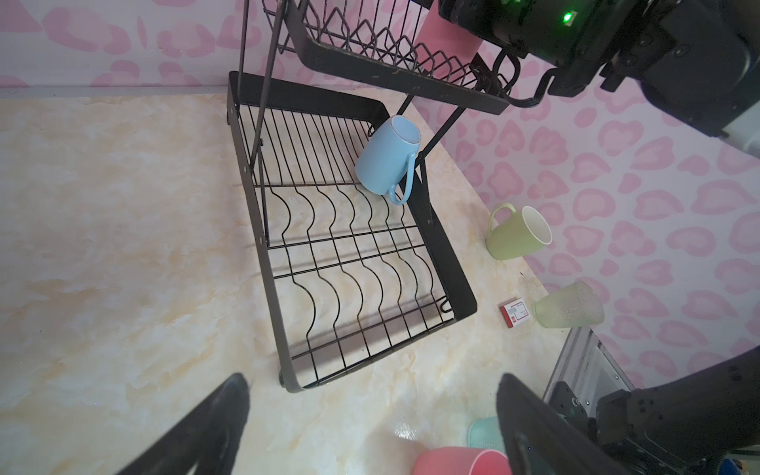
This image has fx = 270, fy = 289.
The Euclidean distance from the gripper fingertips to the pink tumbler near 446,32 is 35 cm.
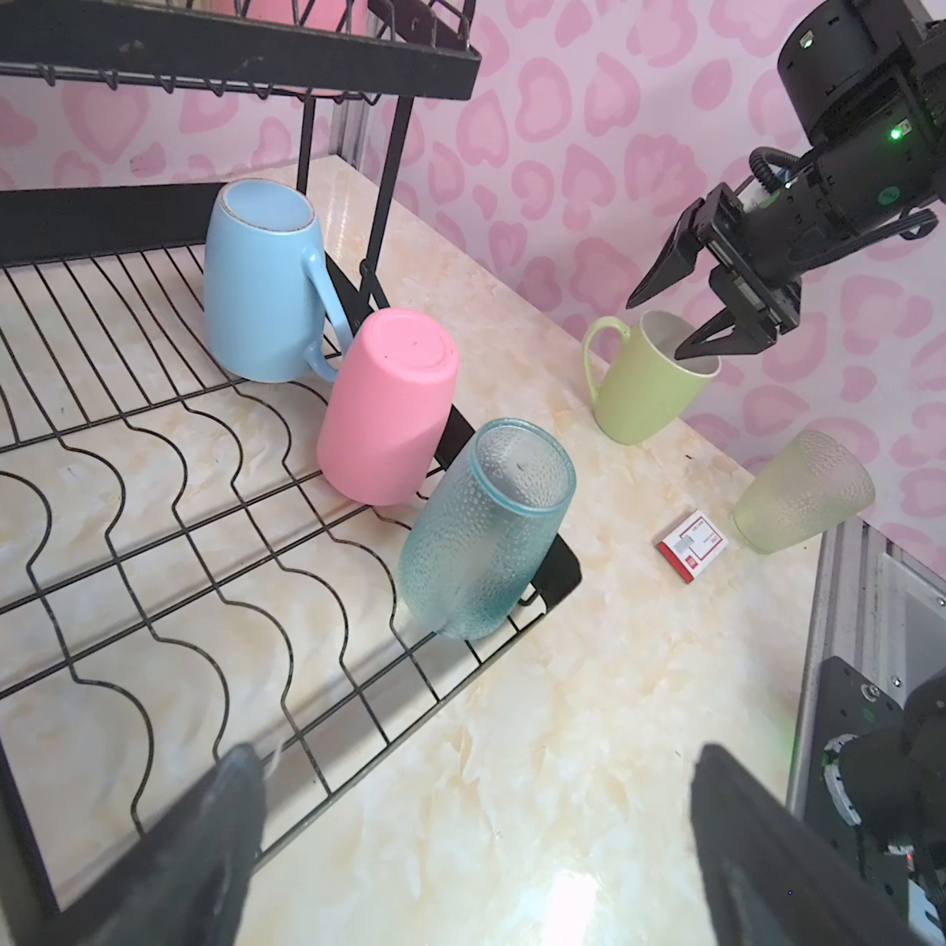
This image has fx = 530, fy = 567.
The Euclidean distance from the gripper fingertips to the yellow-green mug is 43 cm.
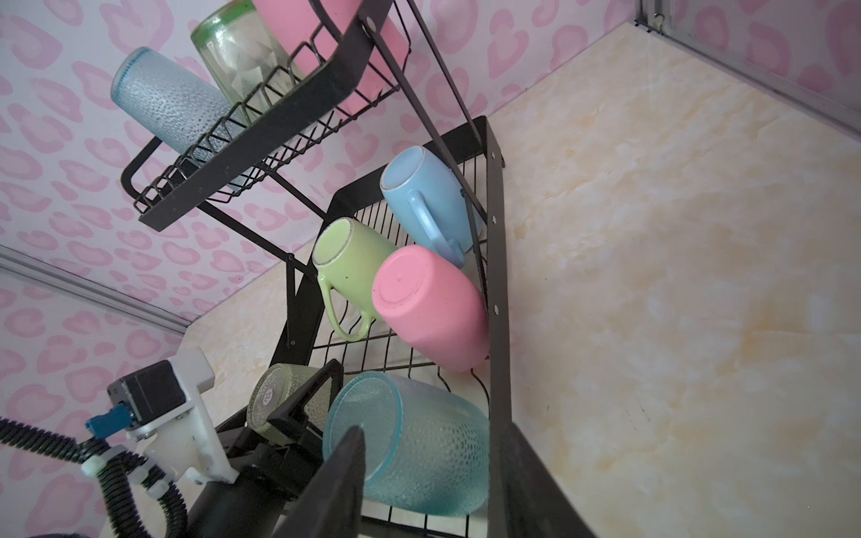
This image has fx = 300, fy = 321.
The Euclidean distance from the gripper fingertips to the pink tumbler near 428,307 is 12 cm.
